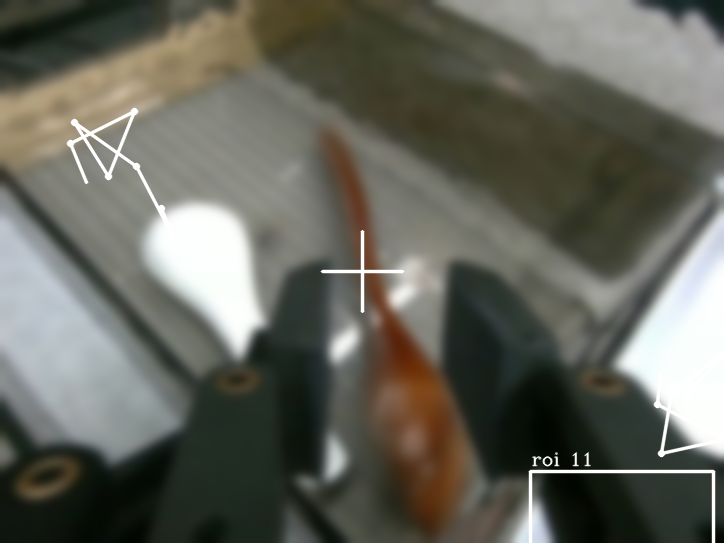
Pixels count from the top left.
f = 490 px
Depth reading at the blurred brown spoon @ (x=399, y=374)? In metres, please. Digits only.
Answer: 0.182
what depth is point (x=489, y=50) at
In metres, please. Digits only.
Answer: 0.198
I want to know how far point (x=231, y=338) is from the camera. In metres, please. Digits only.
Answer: 0.179
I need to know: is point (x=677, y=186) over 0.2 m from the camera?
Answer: no
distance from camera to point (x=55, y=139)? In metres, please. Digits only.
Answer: 0.238
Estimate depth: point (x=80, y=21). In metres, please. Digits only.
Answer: 0.225
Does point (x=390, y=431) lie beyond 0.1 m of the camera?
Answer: yes
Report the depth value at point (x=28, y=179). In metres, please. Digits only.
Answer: 0.228
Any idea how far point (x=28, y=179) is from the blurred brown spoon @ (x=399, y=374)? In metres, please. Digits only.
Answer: 0.197
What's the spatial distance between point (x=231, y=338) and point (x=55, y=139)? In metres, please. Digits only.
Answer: 0.150
